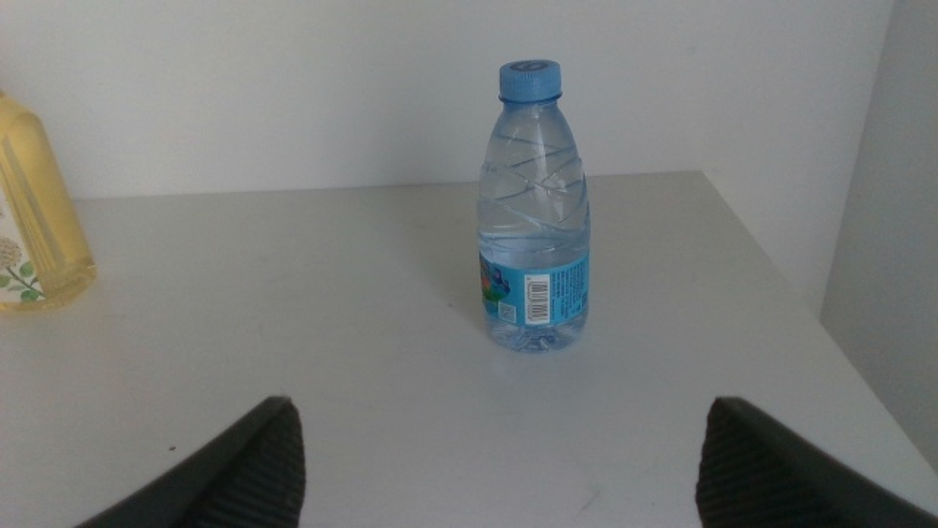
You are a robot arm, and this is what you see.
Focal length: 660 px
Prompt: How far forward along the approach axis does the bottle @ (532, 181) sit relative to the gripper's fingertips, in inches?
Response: About 9.6 inches

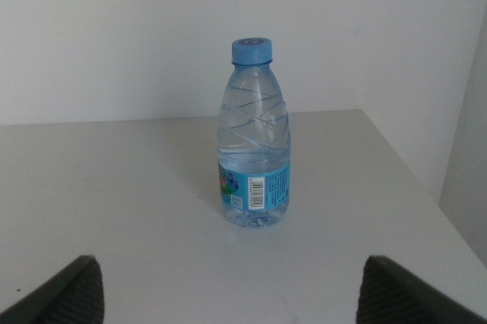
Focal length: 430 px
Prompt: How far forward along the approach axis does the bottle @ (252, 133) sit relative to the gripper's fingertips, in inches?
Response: About 9.5 inches

